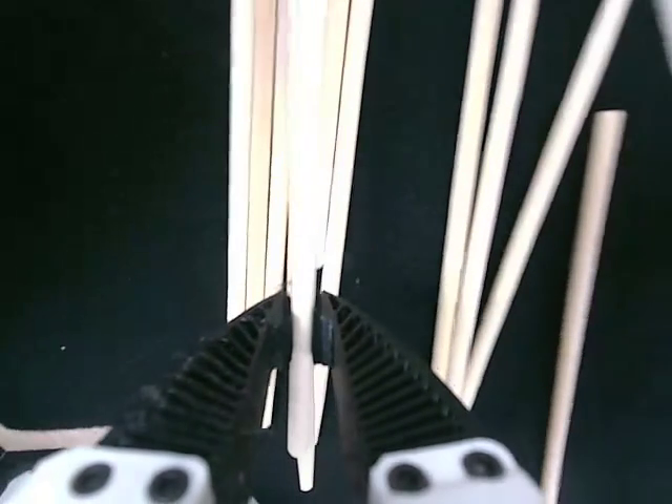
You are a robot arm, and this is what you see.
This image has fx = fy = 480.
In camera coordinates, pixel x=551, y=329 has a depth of 164 mm.
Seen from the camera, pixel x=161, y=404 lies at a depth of 90 mm.
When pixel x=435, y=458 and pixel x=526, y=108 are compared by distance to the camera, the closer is pixel x=435, y=458.
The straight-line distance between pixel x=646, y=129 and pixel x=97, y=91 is 158 mm.
